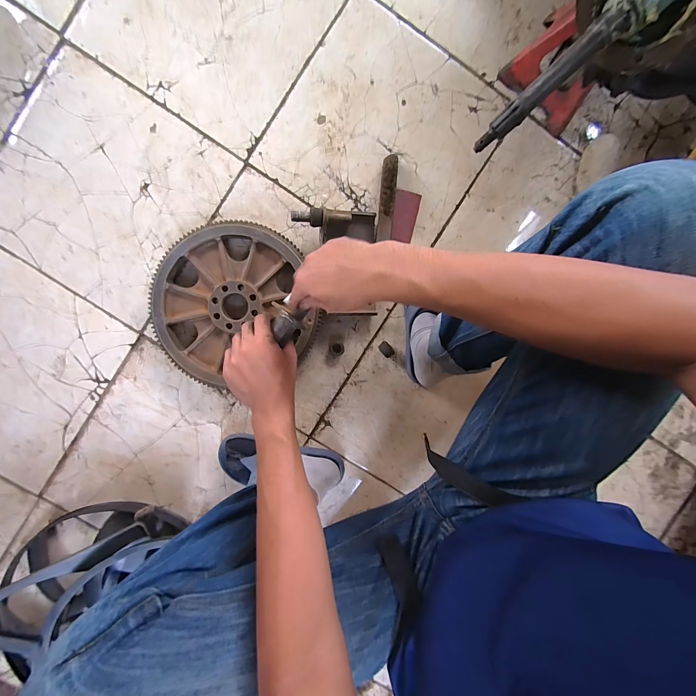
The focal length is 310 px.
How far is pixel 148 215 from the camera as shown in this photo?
60.6 cm

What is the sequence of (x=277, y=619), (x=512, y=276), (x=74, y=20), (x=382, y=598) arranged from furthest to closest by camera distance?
(x=74, y=20) → (x=382, y=598) → (x=277, y=619) → (x=512, y=276)

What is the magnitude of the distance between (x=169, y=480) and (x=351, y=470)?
15.18 inches

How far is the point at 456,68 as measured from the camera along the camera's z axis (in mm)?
603

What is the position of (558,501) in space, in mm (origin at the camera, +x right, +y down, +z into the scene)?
(219, 160, 318)

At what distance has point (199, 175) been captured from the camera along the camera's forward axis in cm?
59.9

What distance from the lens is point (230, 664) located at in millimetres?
256

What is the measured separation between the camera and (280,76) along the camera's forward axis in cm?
58.9

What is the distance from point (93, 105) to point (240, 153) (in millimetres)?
283

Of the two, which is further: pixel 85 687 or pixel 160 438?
pixel 160 438

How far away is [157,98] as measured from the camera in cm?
58.4

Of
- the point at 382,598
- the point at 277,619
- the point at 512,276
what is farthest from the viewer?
the point at 382,598

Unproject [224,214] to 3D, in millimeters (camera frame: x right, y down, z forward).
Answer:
(-248, -267, 611)

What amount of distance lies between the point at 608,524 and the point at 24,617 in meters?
1.086

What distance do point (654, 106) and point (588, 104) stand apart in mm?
136

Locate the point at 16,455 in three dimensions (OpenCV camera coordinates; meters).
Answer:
(-0.671, 0.218, 0.619)

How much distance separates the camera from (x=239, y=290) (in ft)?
1.917

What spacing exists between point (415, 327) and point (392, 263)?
0.346 m

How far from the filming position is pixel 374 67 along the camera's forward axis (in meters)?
0.595

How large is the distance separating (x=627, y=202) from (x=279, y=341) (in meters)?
0.349

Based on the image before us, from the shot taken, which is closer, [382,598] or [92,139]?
[382,598]

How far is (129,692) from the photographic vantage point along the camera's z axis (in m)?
0.221
